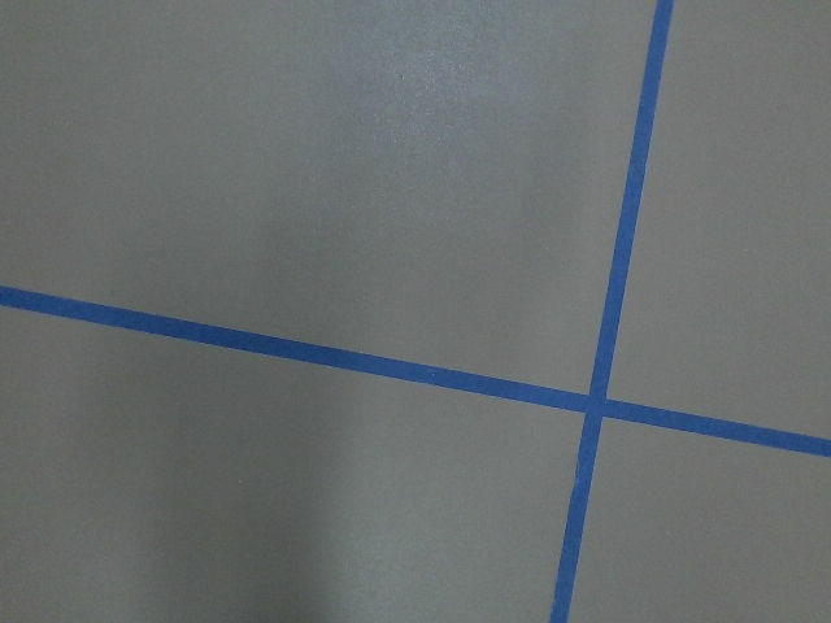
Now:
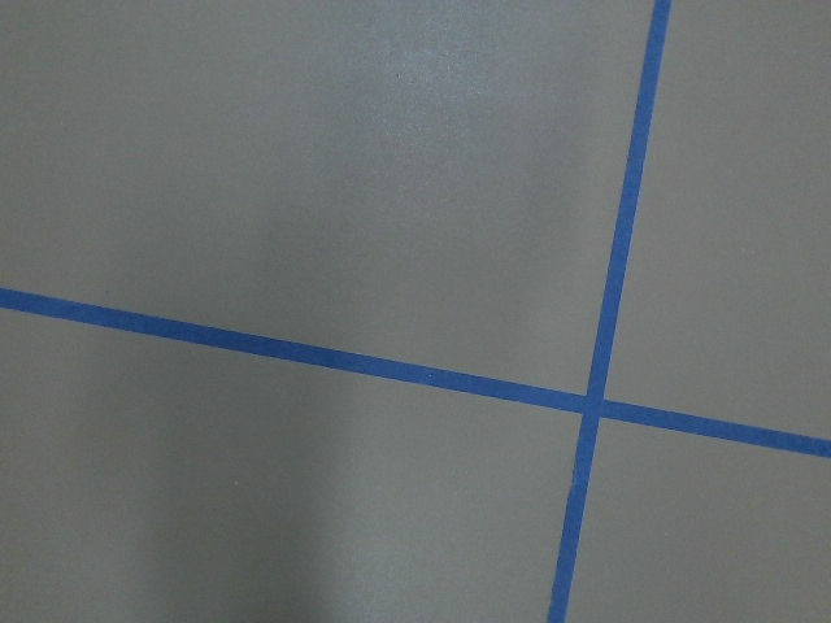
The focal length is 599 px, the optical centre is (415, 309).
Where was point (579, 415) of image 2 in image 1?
[582, 415]
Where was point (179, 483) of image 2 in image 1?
[184, 482]
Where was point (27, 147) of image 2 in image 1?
[33, 147]
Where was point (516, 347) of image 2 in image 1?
[519, 346]
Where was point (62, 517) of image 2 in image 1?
[68, 515]
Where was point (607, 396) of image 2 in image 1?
[609, 395]
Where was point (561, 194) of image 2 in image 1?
[564, 194]
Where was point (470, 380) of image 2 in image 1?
[473, 380]
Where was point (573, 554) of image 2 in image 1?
[575, 553]
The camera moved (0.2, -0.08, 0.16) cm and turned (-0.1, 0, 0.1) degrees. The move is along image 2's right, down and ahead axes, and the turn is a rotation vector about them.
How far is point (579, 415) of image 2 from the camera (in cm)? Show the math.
In image 1: (582, 415)
Lens distortion: small
Corrected for the turn = (582, 415) rotated by (0.1, 0, -0.1) degrees = (582, 414)
Shift in x = 582 − 579 = 3 px, too small to triangulate
Depth by eye ≈ 33.5 cm
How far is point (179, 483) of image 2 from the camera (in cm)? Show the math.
In image 1: (184, 482)
Lens distortion: small
Corrected for the turn = (184, 482) rotated by (0.1, 0, -0.1) degrees = (184, 481)
Shift in x = 184 − 179 = 5 px, too small to triangulate
Depth by eye ≈ 31.7 cm
